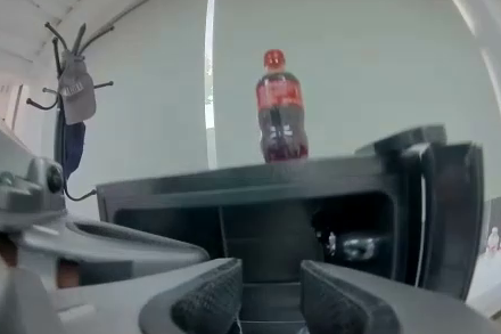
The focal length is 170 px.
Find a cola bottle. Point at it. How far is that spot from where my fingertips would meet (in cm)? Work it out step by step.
Where the fingertips would meet: at (259, 257), depth ≈ 10.7 cm
Cola bottle: at (281, 113), depth ≈ 19.2 cm
Forward = object depth - fingertip depth = 19.2 - 10.7 = 8.5 cm
Right of the fingertips ≈ 2.0 cm
Down from the fingertips ≈ -12.6 cm
Total distance = sqrt(forward^2 + right^2 + down^2) = sqrt(8.5^2 + 2.0^2 + (-12.6)^2) = 15.3 cm
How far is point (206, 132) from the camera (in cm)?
74.7
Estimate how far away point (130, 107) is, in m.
0.807
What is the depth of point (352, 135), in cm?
66.5
